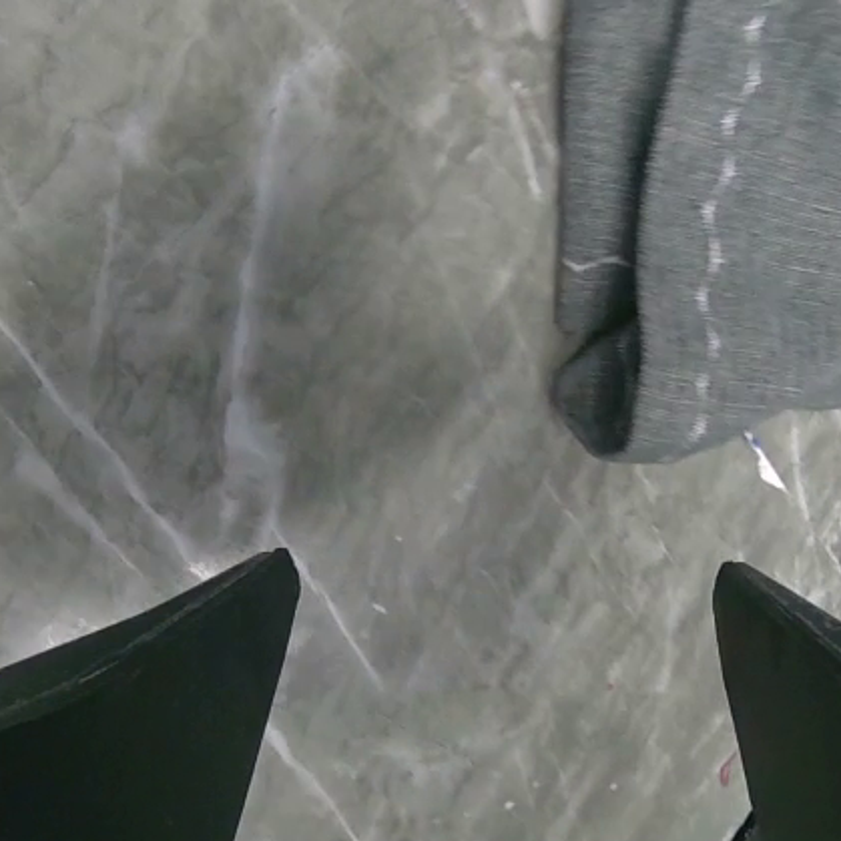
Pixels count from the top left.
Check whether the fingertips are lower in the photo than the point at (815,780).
no
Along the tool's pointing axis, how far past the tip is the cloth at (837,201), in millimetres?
~121 mm
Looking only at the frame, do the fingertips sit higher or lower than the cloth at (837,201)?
lower
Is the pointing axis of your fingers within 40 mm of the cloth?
no
